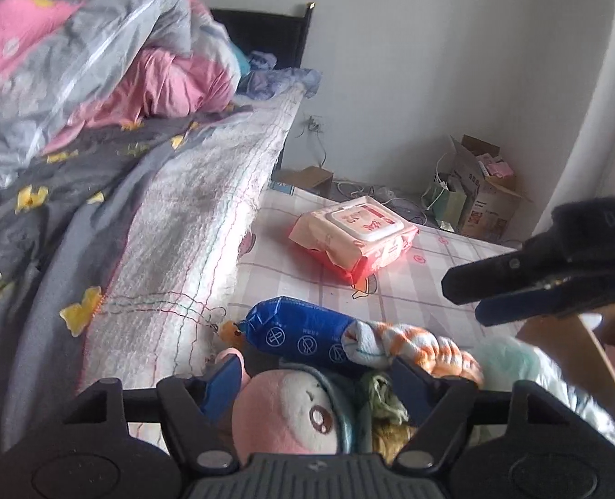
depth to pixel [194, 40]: 78.7 centimetres
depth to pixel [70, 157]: 56.9 centimetres
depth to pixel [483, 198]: 163.8 centimetres
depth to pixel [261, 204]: 55.1 centimetres
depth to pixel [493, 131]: 177.7 centimetres
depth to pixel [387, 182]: 199.7 centimetres
